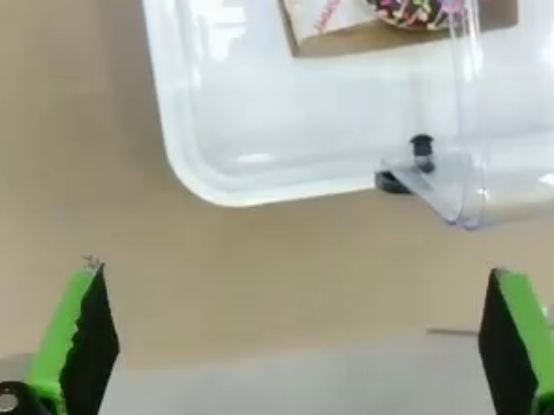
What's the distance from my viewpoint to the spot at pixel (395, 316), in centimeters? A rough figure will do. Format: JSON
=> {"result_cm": 49}
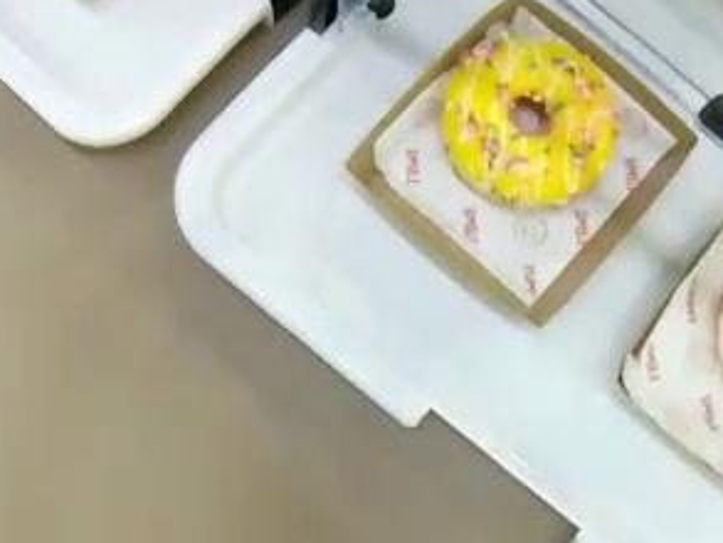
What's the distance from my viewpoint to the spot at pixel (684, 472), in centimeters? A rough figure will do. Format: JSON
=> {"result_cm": 45}
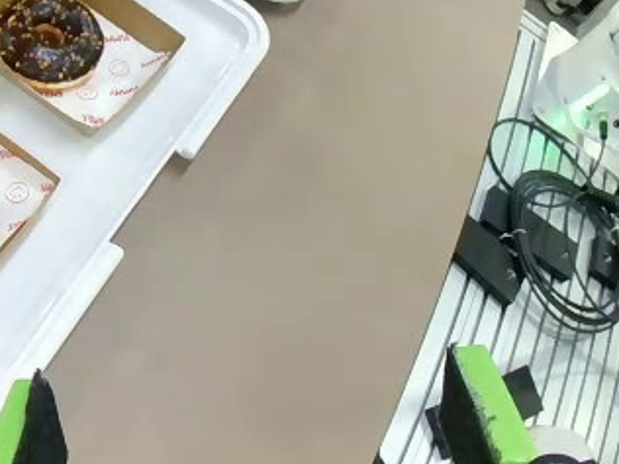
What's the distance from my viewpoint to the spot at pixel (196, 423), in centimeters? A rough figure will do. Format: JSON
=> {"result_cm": 49}
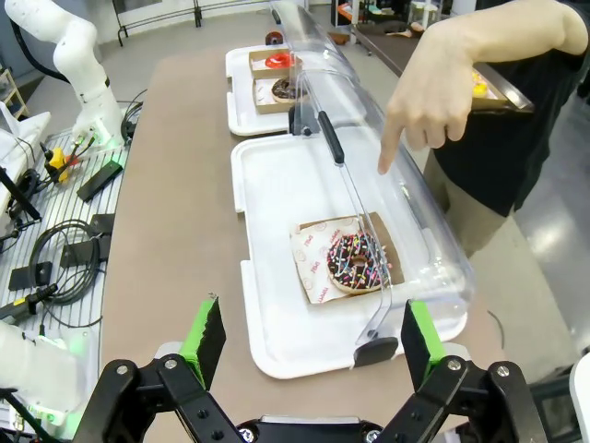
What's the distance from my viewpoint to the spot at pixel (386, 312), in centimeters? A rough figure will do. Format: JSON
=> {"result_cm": 31}
